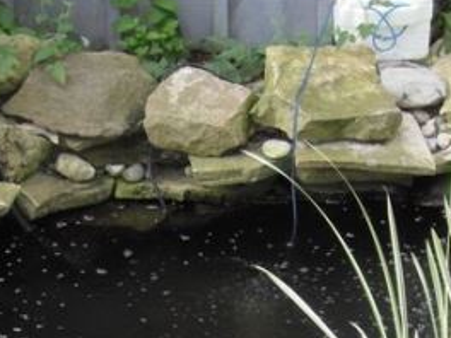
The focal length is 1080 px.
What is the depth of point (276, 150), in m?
3.814
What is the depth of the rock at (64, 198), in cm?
371.6
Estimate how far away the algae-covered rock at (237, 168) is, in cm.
391.7
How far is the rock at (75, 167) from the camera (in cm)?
379.2
